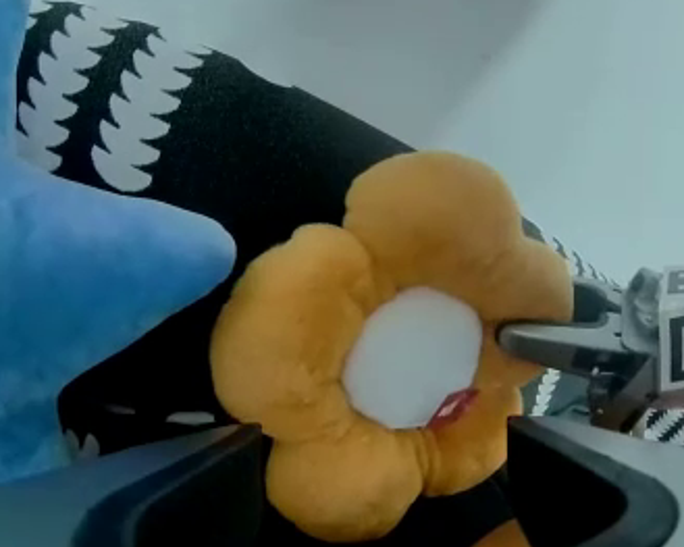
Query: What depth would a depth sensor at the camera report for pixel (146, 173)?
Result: Pixel (146, 173) sits about 19.5 centimeters away.
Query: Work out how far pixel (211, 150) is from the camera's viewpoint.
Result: 21.1 centimeters from the camera.
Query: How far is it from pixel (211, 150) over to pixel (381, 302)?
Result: Somewhere around 15.9 centimeters.
